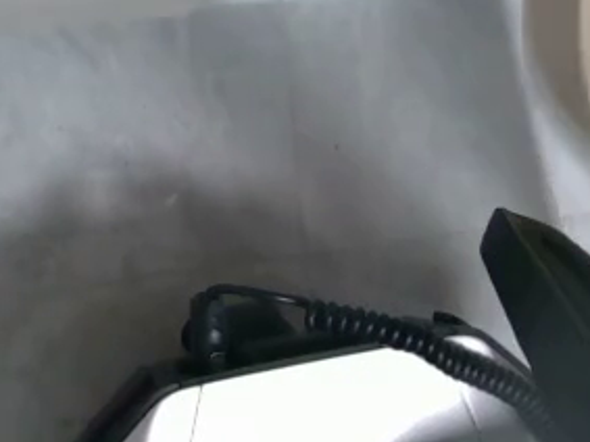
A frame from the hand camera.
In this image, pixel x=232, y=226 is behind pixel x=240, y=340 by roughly 19.8 cm.
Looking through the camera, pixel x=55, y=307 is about 62.5 cm away.
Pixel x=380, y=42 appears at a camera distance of 73.9 cm.
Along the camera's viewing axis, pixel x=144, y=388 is 45.3 cm out.
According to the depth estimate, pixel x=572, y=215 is 83.2 cm from the camera.
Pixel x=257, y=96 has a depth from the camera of 69.1 cm.
